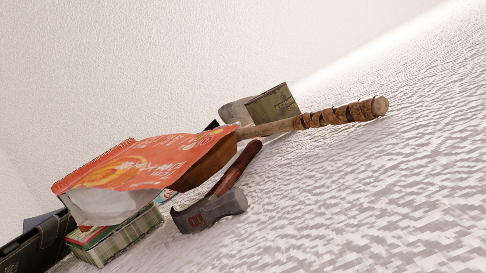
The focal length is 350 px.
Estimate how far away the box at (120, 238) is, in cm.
56.1
